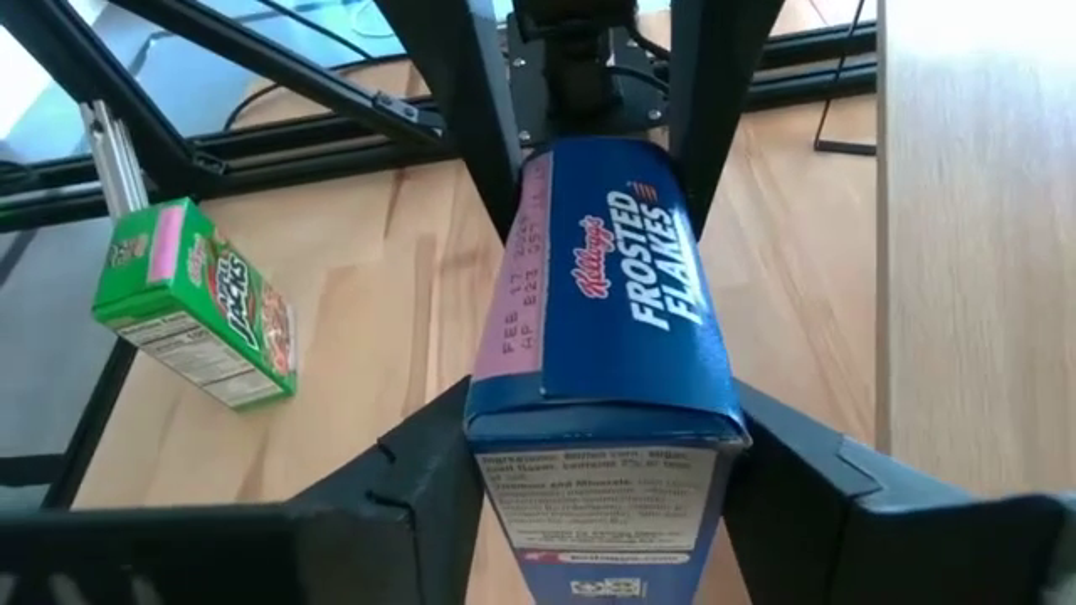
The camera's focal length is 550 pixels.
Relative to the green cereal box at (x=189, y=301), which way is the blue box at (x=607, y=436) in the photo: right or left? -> right
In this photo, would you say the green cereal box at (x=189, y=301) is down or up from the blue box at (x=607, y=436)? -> up
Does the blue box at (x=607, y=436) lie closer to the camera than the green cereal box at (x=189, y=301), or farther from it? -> closer
